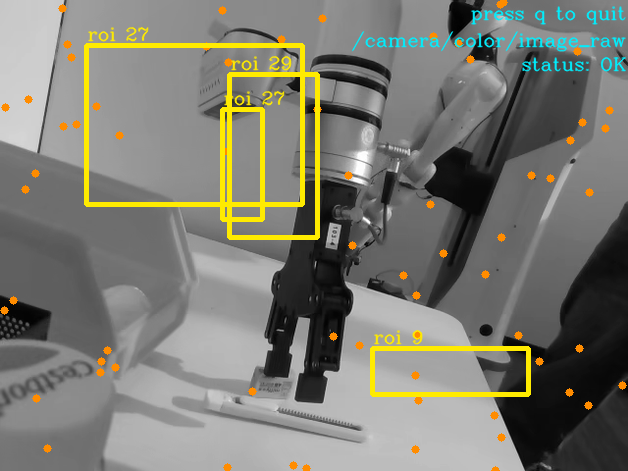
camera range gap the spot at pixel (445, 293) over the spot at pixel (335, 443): 1.64 m
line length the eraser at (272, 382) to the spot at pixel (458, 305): 1.71 m
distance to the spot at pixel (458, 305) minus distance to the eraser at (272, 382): 1.61 m
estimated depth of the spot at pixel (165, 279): 0.49 m
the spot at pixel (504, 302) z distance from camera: 2.04 m
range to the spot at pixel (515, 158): 1.93 m
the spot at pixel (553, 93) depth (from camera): 1.87 m
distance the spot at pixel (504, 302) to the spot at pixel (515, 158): 0.49 m
